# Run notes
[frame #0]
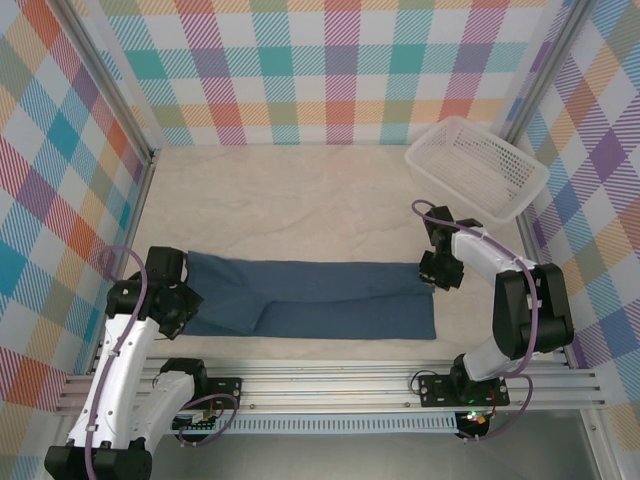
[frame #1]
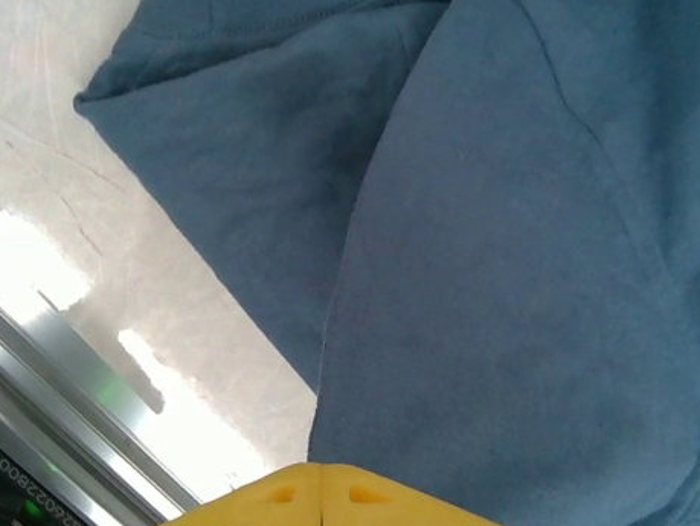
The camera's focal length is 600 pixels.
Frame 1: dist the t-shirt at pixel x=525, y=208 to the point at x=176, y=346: 13.2 centimetres.
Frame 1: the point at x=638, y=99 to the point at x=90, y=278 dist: 20.2 centimetres.
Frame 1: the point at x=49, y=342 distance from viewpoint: 20.4 centimetres.
